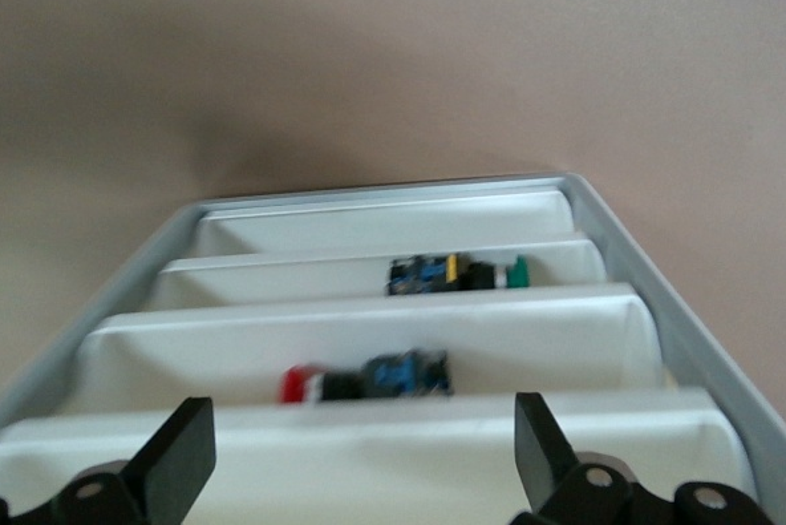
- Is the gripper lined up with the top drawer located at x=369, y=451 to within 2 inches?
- yes
